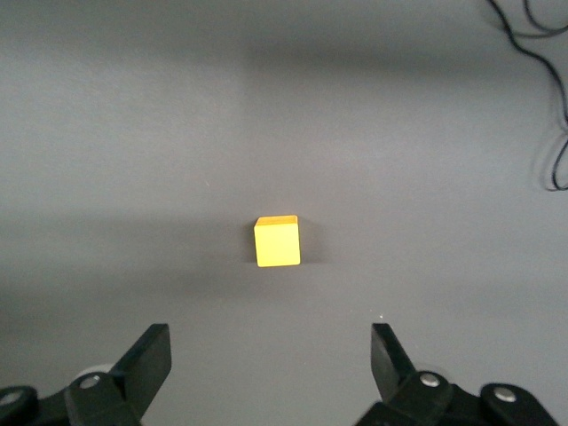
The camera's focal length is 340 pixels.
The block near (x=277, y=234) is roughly five centimetres across.
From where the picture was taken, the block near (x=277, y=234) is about thirty-nine centimetres away.
